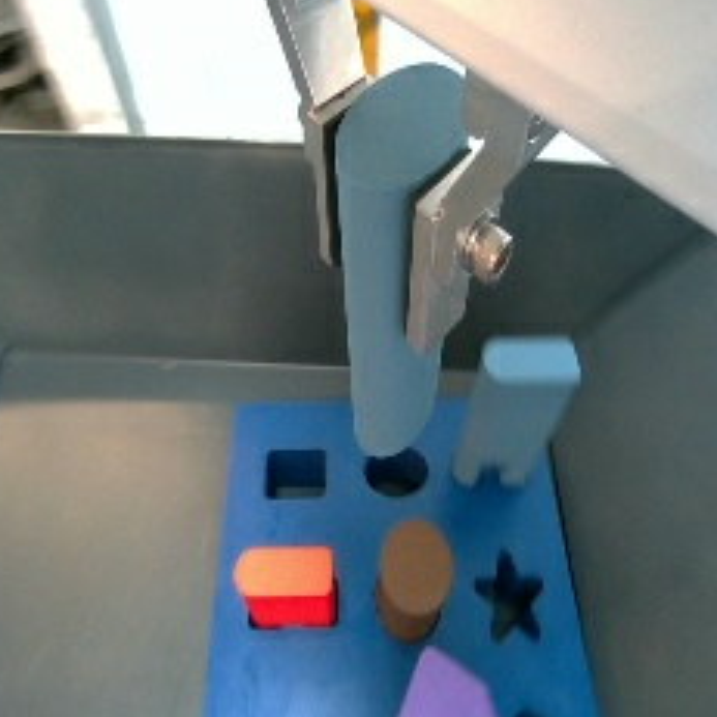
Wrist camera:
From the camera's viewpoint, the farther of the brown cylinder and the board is the board.
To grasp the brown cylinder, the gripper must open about 3.9 cm.
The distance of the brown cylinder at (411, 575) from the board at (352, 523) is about 7.3 cm.
